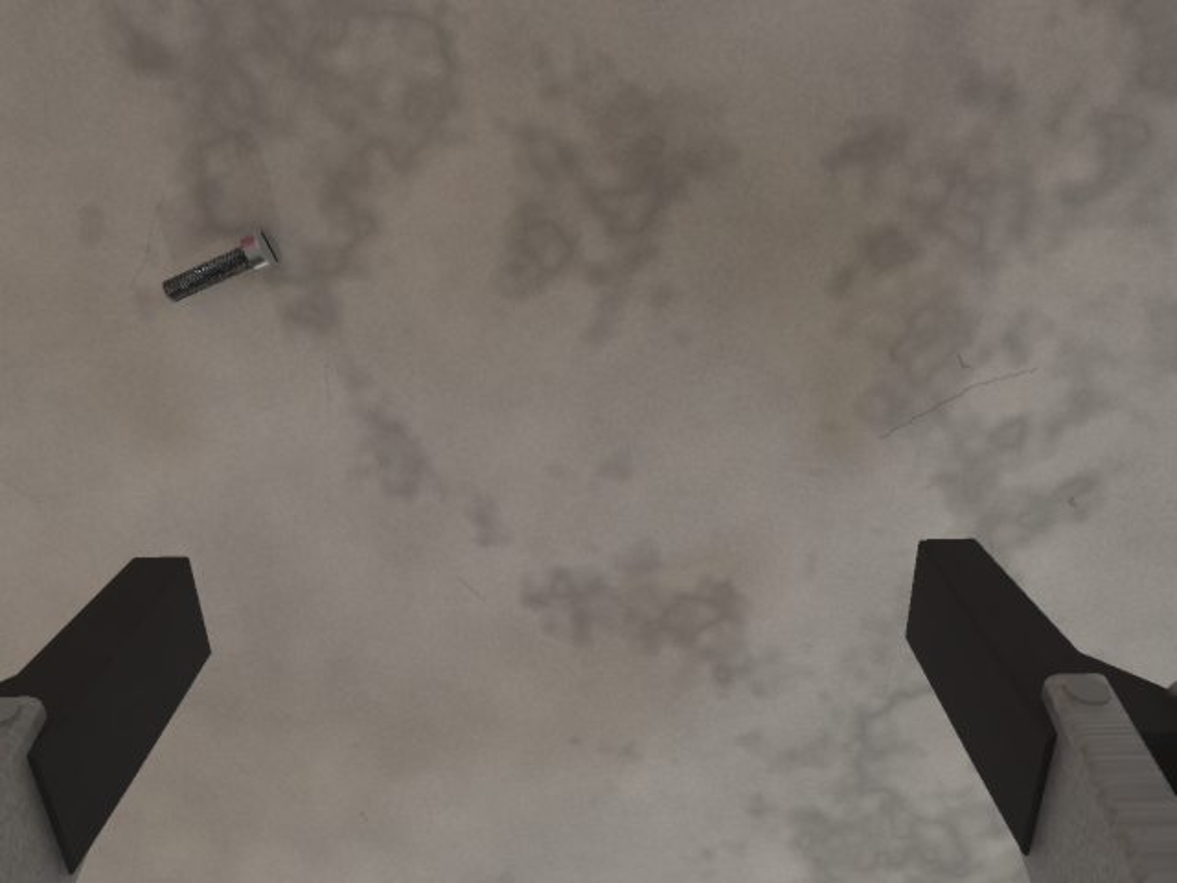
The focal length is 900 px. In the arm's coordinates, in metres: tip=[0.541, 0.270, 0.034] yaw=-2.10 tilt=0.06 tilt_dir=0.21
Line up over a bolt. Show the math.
Bolt: at (227, 265)
Spot straight below the gripper: (568, 505)
Gap right in the picture ≈ -0.054 m
Gap up in the picture ≈ 0.047 m
Picture right, in the arm's axes = (cos(yaw), sin(yaw)) = (cos(-2.10), sin(-2.10)) = (-0.505, -0.863)
Picture up, in the arm's axes = (-sin(yaw), cos(yaw)) = (0.863, -0.505)
Move = gap right × picture right + gap up × picture up = -0.054 × (-0.505, -0.863) + 0.047 × (0.863, -0.505) = (0.068, 0.023) m
New position = tip + move = (0.541, 0.270) + (0.068, 0.023) = (0.609, 0.293) m
Length of the move = √(0.068² + 0.023²) = 0.072 m
Already lined up (within 0.02 m)? 0.072 ≥ 0.02, so no
